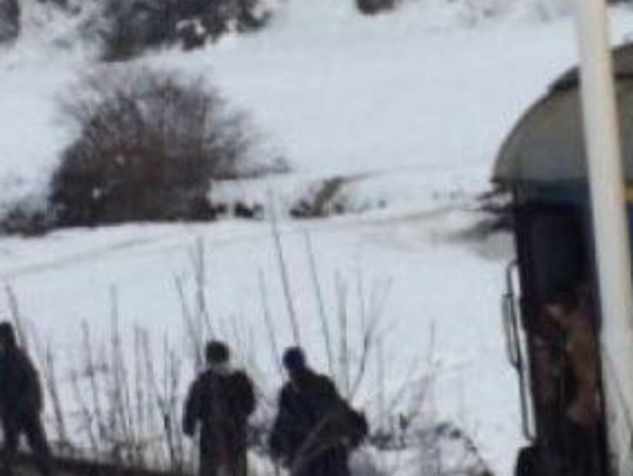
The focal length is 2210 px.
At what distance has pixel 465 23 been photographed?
5561 centimetres

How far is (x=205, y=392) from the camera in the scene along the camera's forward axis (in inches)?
503

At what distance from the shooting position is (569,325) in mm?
12864

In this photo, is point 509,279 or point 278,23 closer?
point 509,279

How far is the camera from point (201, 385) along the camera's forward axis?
1241 centimetres

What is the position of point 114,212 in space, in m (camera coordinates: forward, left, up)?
(37.95, 3.41, 0.43)

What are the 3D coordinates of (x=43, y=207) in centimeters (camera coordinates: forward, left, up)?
(3882, 471, 51)

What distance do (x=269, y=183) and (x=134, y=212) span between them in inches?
92.1

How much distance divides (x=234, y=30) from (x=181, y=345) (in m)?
36.7

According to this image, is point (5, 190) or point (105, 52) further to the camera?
point (105, 52)

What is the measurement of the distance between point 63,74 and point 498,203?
26.9 meters

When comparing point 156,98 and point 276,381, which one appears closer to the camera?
point 276,381

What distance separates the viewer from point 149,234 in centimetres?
3485

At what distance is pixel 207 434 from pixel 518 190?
3130mm

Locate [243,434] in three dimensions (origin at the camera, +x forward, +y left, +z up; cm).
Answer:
(1151, 38, -102)

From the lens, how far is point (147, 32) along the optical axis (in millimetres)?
61611

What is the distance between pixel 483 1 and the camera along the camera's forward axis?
5683 cm

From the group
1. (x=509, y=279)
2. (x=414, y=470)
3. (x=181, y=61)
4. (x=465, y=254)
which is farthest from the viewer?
(x=181, y=61)

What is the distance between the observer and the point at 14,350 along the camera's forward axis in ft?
56.4

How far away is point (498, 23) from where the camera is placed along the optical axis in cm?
5488

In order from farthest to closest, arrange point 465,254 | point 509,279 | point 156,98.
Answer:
point 156,98 → point 465,254 → point 509,279

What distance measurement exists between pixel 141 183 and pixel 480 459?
2156cm

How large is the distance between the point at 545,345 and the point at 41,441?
3306 millimetres
